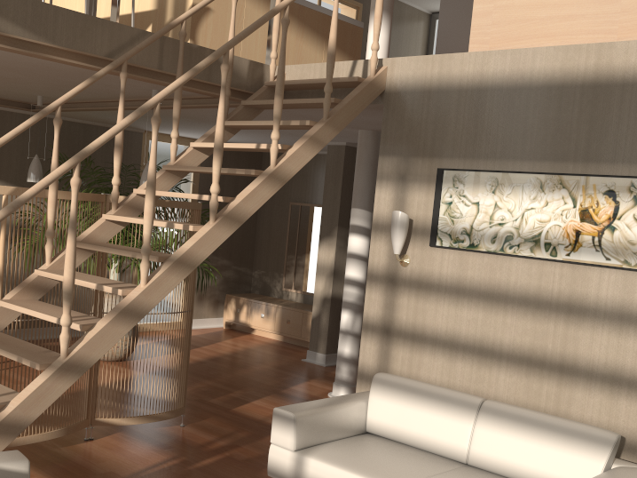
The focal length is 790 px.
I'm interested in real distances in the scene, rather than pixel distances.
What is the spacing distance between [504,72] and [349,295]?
2.88m

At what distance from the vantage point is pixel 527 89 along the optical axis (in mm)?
4557

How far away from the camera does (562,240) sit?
4.37 meters

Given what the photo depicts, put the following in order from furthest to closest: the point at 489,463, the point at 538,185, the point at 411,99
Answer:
1. the point at 411,99
2. the point at 538,185
3. the point at 489,463

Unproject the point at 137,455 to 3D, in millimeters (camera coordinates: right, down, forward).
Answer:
(-1165, 1387, 4991)

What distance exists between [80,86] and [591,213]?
2.98 meters

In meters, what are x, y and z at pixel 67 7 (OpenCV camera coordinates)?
(-2.48, -2.28, 7.86)

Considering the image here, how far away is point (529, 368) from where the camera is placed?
14.7 ft

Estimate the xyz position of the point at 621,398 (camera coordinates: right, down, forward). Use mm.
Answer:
(1598, 841, 4130)

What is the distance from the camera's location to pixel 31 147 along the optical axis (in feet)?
27.0

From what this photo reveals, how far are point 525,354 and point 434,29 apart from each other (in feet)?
32.0

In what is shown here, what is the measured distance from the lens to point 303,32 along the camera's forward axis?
7593 millimetres

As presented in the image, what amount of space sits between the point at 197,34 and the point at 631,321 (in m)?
4.24

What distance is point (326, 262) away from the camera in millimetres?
8504

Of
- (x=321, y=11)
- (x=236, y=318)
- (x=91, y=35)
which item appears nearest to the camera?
(x=91, y=35)

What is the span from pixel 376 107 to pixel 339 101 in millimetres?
485

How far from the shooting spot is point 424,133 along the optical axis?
16.5 feet

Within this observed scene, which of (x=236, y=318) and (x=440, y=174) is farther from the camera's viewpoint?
(x=236, y=318)

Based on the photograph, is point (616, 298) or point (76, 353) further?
point (616, 298)

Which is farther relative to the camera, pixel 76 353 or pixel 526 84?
pixel 526 84

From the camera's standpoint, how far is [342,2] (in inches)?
458

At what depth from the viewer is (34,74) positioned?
19.4 feet

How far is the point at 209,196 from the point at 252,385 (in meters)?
3.21
